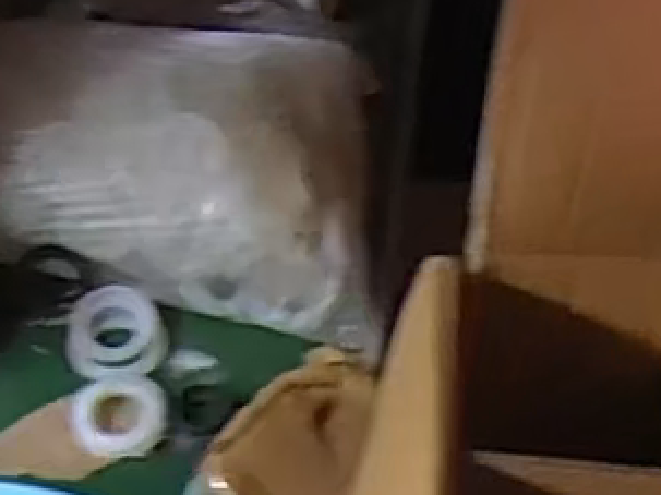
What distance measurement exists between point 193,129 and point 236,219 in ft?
0.232

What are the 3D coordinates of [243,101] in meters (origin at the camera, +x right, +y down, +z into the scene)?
(-0.063, -0.105, 0.875)

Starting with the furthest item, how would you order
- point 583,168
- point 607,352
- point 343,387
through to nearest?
point 343,387
point 607,352
point 583,168

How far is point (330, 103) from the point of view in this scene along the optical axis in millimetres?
917

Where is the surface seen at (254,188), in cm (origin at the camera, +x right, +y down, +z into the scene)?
(-5.4, -4.2, 85.9)

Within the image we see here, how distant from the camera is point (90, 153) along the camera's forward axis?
2.830 feet

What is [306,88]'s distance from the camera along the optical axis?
2.956 ft

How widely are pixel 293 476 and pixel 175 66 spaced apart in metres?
0.331

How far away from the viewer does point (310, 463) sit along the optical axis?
0.782 meters

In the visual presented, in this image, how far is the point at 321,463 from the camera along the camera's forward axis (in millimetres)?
786

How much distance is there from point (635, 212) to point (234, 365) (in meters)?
0.417

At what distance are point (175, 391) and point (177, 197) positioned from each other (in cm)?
14.0

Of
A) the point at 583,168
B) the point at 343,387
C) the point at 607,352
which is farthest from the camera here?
the point at 343,387

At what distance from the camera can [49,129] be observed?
2.823 feet

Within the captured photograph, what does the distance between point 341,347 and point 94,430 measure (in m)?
0.186

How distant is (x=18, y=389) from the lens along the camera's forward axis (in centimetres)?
87.7

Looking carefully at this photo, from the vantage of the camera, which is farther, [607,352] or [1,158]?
[1,158]

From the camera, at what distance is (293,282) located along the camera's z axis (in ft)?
2.903

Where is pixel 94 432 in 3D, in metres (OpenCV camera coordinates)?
(-0.160, 0.126, 0.814)

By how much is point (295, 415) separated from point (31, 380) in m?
0.213

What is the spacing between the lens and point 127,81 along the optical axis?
899mm

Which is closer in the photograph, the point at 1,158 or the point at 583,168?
the point at 583,168
